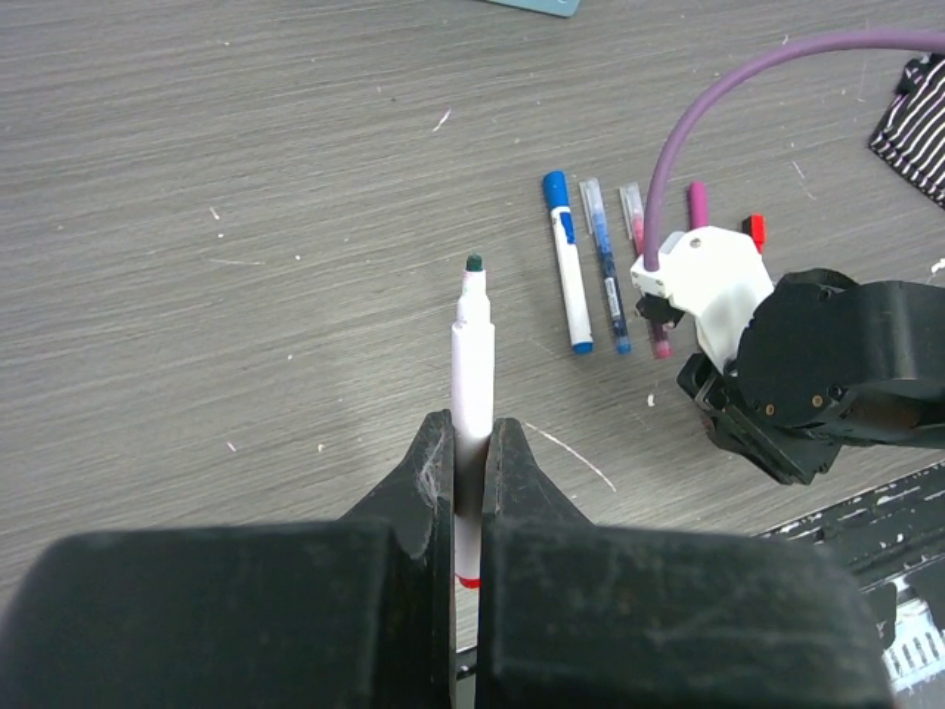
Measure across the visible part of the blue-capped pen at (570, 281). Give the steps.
True size ≈ 14.4 cm
Endpoints: (552, 171), (582, 354)
Size in the image = √((582 - 552)² + (354 - 171)²) = 185 px
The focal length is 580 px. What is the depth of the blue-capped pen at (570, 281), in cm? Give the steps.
Distance from the camera = focal length × true size / size in the image = 580 × 14.4 / 185 = 45.1 cm
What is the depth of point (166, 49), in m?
0.435
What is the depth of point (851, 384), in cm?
19.4
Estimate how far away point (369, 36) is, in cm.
46.5
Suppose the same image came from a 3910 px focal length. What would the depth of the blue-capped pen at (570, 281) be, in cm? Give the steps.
Distance from the camera = focal length × true size / size in the image = 3910 × 14.4 / 185 = 304.3 cm
